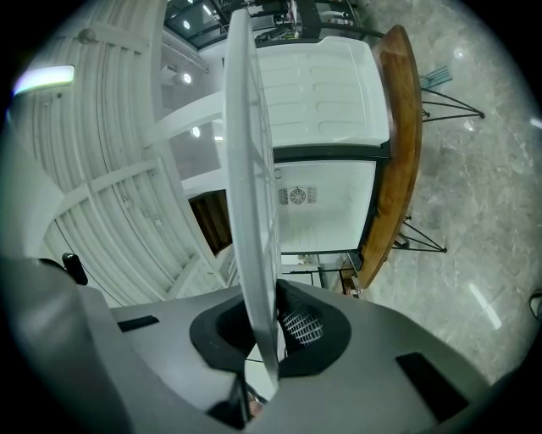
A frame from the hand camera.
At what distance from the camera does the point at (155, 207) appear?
~139.4 centimetres.
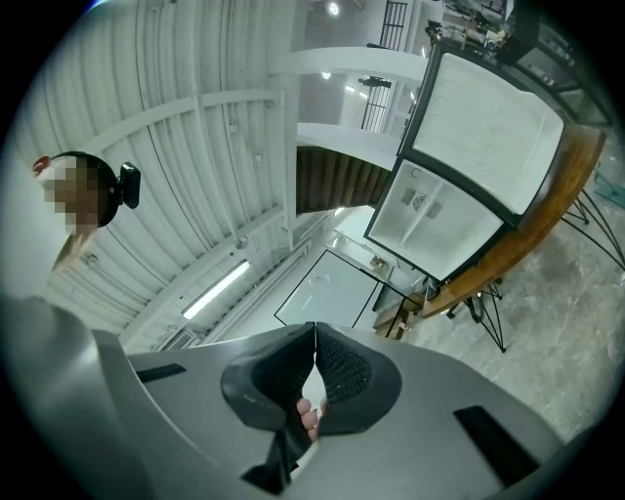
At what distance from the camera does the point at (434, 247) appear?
~63.2 centimetres.
